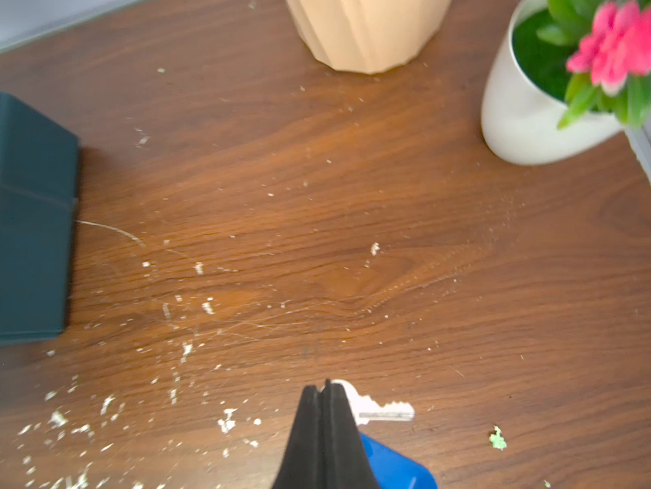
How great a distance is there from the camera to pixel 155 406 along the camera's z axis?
0.757 ft

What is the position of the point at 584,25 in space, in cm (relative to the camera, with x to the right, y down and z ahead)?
(13.9, -11.0, 15.6)

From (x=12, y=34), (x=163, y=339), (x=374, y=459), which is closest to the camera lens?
(x=374, y=459)

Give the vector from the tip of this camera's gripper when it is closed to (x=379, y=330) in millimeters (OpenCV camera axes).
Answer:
(50, 16, 136)

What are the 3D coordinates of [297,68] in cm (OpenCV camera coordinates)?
(-3.3, -18.7, 31.1)

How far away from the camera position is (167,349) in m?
0.24

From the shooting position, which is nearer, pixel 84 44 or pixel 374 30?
pixel 374 30

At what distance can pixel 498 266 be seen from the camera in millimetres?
236

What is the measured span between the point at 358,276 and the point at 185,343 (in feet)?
0.55

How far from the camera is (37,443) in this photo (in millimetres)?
231

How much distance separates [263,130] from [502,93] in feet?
0.70

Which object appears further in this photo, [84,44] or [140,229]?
[84,44]

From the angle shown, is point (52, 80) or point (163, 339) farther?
point (52, 80)

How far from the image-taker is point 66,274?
0.862 feet

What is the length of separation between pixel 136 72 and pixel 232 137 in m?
0.18

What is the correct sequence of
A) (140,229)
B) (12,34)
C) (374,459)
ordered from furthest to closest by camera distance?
(12,34)
(140,229)
(374,459)

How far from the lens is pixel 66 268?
0.865 feet

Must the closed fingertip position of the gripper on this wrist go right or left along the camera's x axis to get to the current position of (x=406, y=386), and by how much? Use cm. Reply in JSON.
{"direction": "right", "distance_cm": 6.8}

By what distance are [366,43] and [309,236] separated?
163 mm

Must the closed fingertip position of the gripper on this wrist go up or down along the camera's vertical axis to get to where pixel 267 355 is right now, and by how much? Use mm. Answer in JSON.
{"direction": "down", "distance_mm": 38}

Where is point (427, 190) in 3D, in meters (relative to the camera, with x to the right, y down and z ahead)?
(0.093, -0.046, 0.259)

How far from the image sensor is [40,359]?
252 millimetres

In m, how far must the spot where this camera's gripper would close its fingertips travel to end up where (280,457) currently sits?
0.16

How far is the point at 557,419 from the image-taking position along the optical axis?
8.06 inches

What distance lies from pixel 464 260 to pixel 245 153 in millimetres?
234

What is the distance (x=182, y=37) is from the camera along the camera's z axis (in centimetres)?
34.9

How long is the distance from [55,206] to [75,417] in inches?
7.54
